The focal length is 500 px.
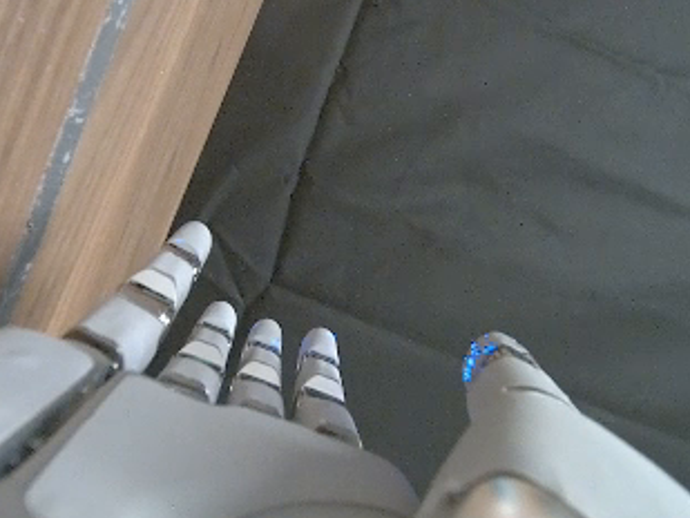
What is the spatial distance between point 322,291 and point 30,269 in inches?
11.98

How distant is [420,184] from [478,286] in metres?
0.110

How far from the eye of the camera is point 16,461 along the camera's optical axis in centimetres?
5.6

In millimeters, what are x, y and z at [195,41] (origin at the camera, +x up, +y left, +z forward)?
(123, 93, 306)

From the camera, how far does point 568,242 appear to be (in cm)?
50.9

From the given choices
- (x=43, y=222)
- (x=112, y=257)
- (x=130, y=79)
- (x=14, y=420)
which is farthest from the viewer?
(x=112, y=257)

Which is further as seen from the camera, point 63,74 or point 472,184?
point 472,184

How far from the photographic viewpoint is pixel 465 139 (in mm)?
484

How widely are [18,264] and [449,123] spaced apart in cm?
38.7

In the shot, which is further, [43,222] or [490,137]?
[490,137]

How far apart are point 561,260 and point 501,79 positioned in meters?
0.170

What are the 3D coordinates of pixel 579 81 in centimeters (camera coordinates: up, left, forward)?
(14.9, -21.2, 49.3)

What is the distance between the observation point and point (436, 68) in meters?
0.474

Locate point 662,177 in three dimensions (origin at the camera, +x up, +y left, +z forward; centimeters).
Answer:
(7.0, -29.8, 51.4)

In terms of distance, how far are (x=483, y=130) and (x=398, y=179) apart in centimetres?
8.8

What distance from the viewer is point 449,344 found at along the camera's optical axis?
50.4cm

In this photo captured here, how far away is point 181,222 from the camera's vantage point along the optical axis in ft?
1.480

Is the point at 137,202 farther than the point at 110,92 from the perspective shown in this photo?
Yes

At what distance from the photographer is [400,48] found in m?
0.467

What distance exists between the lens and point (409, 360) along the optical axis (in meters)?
0.500

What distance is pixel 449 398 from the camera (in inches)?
20.11

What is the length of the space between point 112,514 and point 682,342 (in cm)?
60.8

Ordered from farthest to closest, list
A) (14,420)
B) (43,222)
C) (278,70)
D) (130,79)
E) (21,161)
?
(278,70), (130,79), (43,222), (21,161), (14,420)
